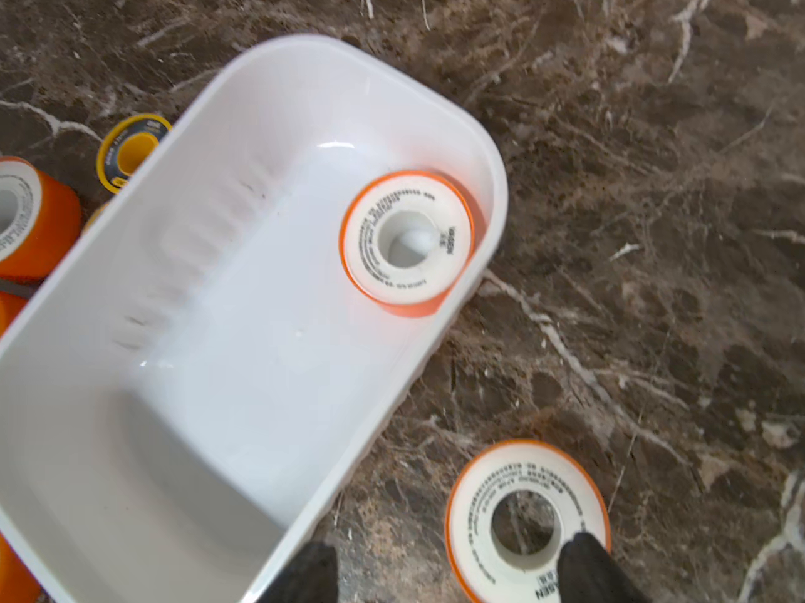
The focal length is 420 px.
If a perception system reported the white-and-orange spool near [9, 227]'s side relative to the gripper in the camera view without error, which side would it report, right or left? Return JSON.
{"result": "left"}
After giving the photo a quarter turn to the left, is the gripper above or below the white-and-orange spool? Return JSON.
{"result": "above"}
